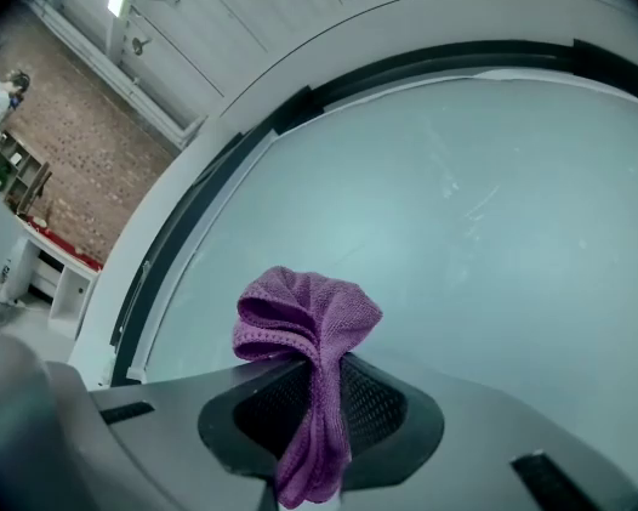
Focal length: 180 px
(1) I want the one farther from the camera, the spot at pixel (314, 138) or the spot at pixel (467, 158).
Solution: That would be the spot at pixel (314, 138).
(2) Is the cloth less than 150 mm away from where the picture was taken? (Y/N)
Don't guess: give 'absent' if it isn't shown.
Solution: Y
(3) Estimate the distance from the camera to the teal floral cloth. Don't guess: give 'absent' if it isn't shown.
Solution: absent
